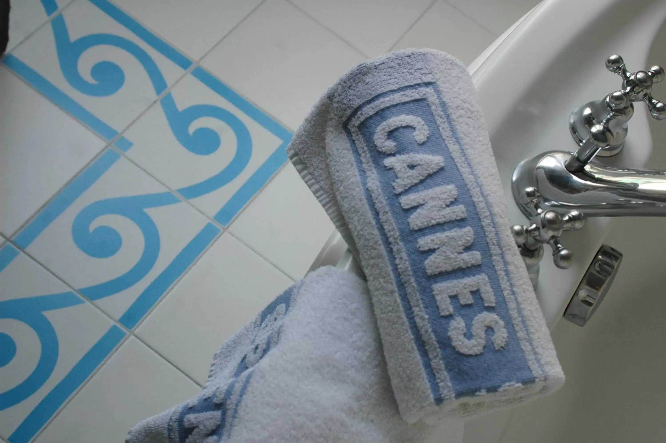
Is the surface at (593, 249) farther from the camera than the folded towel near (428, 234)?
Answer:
Yes.
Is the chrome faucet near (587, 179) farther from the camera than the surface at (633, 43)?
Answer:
No.
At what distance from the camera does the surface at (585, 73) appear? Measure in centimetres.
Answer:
About 70.8 centimetres from the camera.
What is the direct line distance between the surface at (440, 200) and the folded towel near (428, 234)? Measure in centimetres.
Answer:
About 2.7 centimetres, straight-line.
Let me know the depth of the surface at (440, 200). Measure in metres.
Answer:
Estimated at 0.570 metres.
